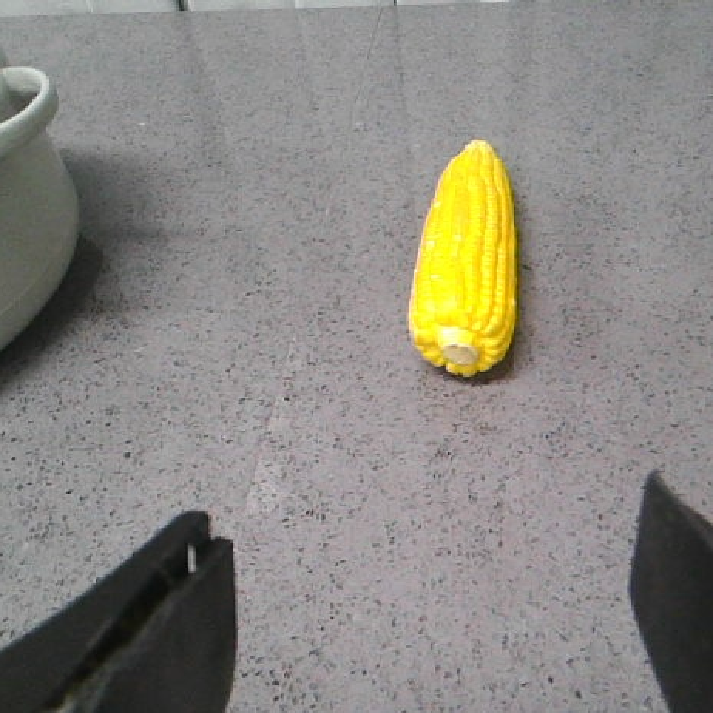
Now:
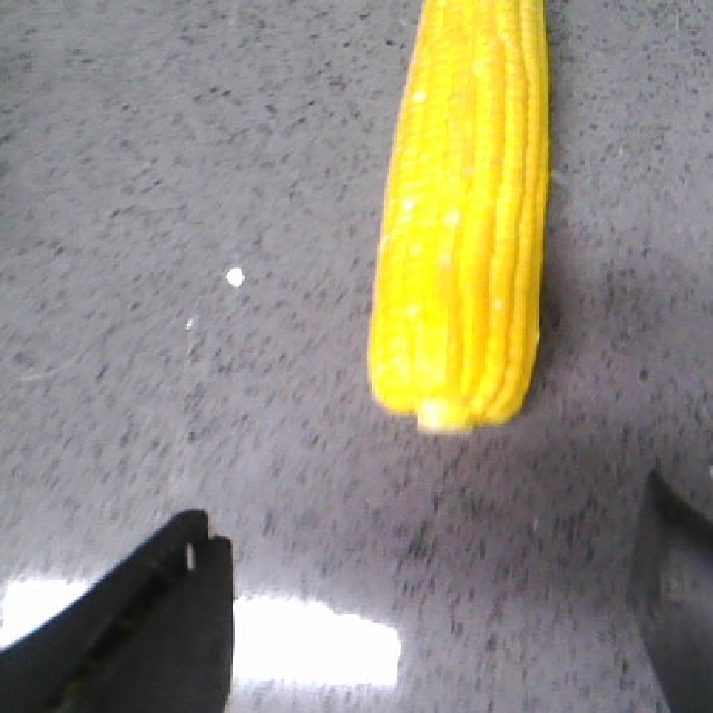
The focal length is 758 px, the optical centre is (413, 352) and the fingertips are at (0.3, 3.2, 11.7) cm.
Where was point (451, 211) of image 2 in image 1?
[456, 235]
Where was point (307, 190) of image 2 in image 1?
[369, 279]
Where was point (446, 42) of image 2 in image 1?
[452, 181]
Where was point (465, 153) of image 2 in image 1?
[464, 215]
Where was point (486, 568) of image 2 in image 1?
[493, 461]
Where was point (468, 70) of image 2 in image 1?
[464, 187]
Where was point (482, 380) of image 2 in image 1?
[479, 307]
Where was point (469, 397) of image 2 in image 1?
[472, 317]
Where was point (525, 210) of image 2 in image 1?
[502, 242]
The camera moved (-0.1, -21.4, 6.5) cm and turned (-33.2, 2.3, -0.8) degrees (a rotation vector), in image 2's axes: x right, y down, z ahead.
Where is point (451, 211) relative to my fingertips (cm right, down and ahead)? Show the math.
Same point in image 1: (456, 235)
Lens distortion: small
Without the rotation = (456, 235) rotated by (33.2, -2.3, 0.8) degrees = (440, -328)
Parallax in y = -328 - 211 = -539 px
Pixels from centre = -328 - 352 = -680 px
Depth = (focal length · move down - pixels from centre · move ahead) / parallax = (758 · (-21.4) - (-680) · 6.5) / (-539) = (-16221.2 - (-4420)) / (-539) = -11801.2 / (-539) = 21.9 cm
Right of the camera = (x - centre x) · depth / focal length = (451 - 413) · 21.9 / 758 = 1.1 cm
Down from the camera = (y - centre y) · depth / focal length = (211 - 352) · 21.9 / 758 = -4.1 cm
Offset = (right, down, depth) - fingertips = (1.1, -4.1, 21.9) - (0.3, 3.2, 11.7) = (0.8, -7.3, 10.2) cm
Is that point where the fingertips would close? no
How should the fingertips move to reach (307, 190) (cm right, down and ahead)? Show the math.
Same point in image 1: (369, 279)
Lens distortion: small
Without the rotation = (369, 279) rotated by (33.2, -2.3, 0.8) degrees = (326, -258)
Parallax in y = -258 - 190 = -448 px
Pixels from centre = -258 - 352 = -610 px
Depth = (focal length · move down - pixels from centre · move ahead) / parallax = (758 · (-21.4) - (-610) · 6.5) / (-448) = (-16221.2 - (-3965)) / (-448) = -12256.2 / (-448) = 27.4 cm
Right of the camera = (x - centre x) · depth / focal length = (307 - 413) · 27.4 / 758 = -3.8 cm
Down from the camera = (y - centre y) · depth / focal length = (190 - 352) · 27.4 / 758 = -5.9 cm
Offset = (right, down, depth) - fingertips = (-3.8, -5.9, 27.4) - (0.3, 3.2, 11.7) = (-4.1, -9.1, 15.7) cm
Is that point where the fingertips would close? no
